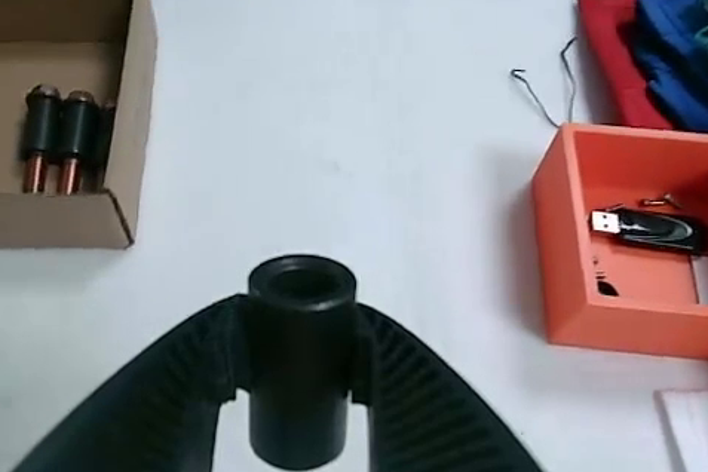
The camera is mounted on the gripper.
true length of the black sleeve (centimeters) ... 4.3
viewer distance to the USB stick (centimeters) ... 34.9
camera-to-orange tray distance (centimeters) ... 28.6
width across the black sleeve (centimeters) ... 2.0
